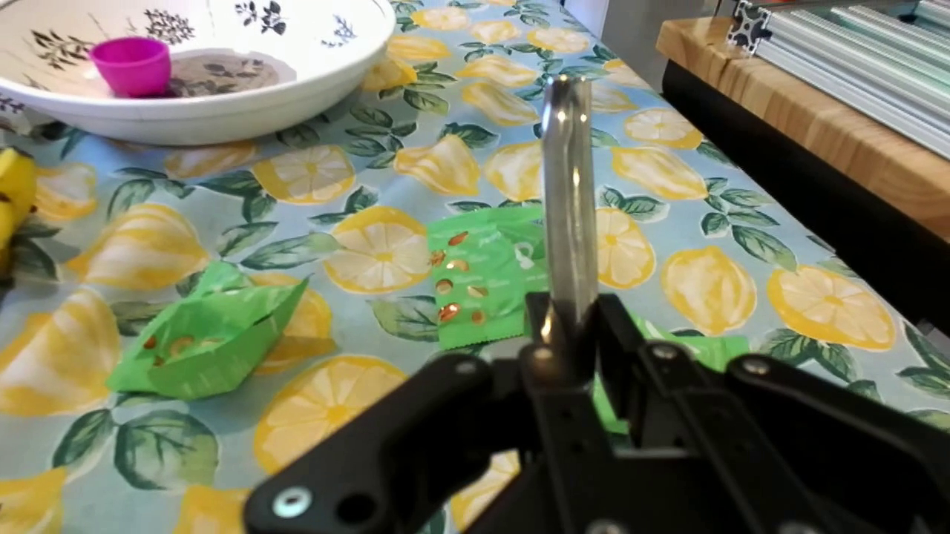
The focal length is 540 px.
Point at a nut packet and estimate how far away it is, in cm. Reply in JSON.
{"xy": [486, 242], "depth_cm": 34.4}
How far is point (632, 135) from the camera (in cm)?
50.6
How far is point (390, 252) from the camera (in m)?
0.364
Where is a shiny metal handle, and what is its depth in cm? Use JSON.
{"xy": [565, 117], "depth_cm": 16.0}
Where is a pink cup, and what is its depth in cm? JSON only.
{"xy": [130, 58], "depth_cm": 46.9}
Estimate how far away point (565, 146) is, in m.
0.160
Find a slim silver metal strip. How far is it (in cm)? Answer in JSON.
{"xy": [783, 58], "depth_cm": 48.4}
